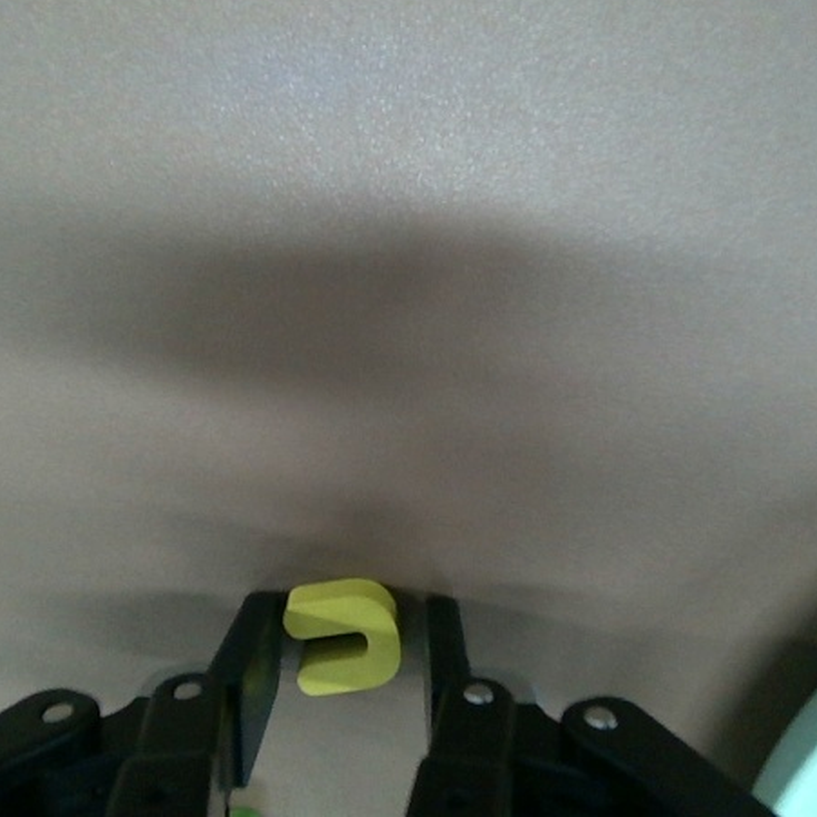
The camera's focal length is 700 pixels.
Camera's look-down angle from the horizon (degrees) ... 74 deg
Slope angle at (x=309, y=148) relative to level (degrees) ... 0 deg
